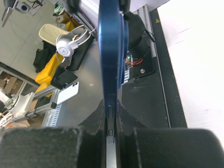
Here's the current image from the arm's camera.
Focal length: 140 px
Input: What distance separates the blue phone at 110,52 from the camera in cm?
Output: Depth: 6.1 cm.
